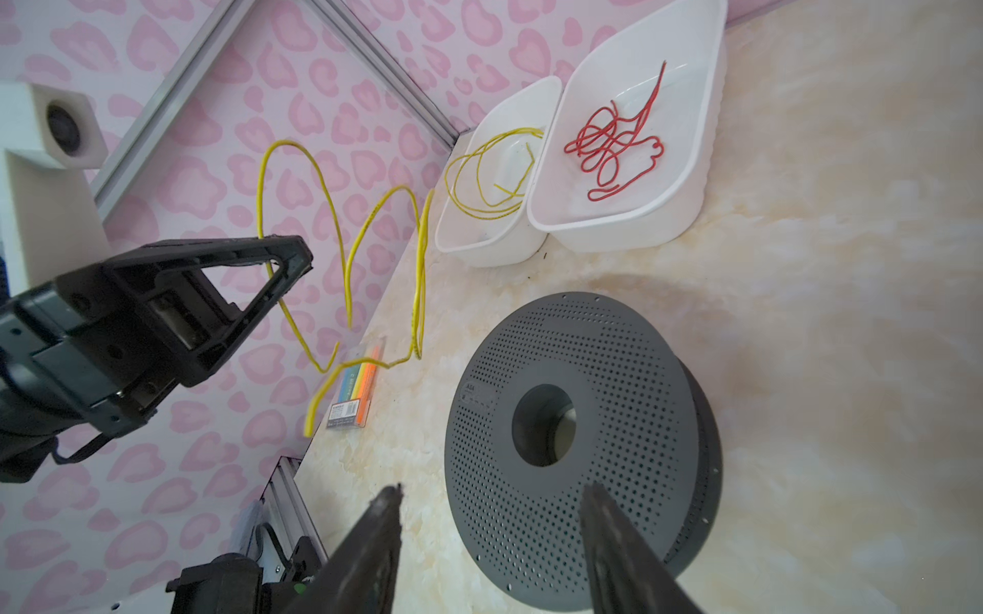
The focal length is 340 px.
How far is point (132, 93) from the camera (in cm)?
49.0
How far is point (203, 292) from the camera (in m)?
0.189
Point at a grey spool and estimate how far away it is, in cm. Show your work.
Location: (575, 352)
Opposite edges: (448, 495), (706, 401)
Apparent size = √((706 - 448)² + (495 - 401)²) = 275 px
True size ≈ 20.5 cm
Distance from the camera = focal length · true size / apparent size = 340 · 20.5 / 275 = 25.3 cm
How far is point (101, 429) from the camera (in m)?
0.153
